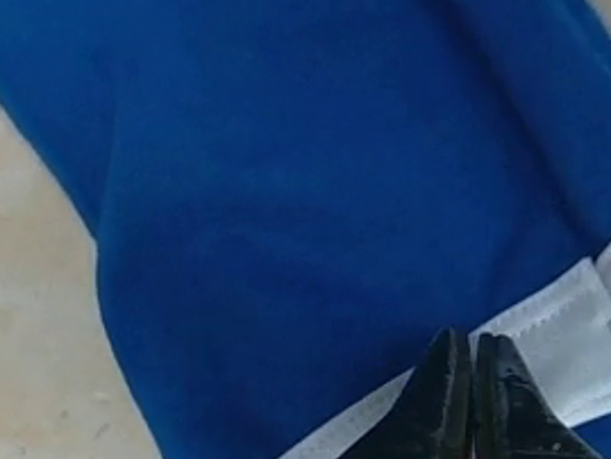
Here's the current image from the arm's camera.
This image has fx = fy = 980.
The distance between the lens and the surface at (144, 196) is 6.8 in.
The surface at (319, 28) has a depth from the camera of 6.7 in.
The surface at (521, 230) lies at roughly 6.6 in from the camera.
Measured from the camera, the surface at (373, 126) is 6.7 in away.
